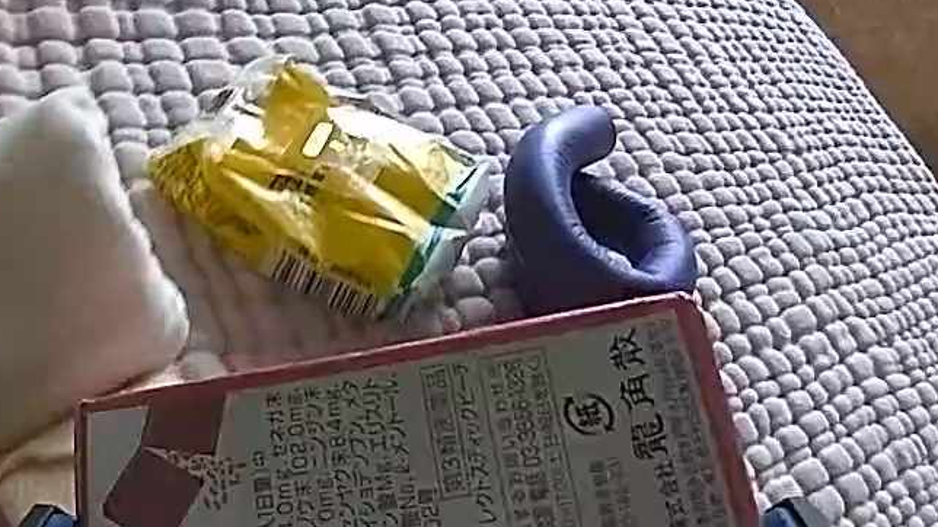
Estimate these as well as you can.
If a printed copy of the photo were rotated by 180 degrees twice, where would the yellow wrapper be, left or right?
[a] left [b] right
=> [a] left
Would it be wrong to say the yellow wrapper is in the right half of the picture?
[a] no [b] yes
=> [b] yes
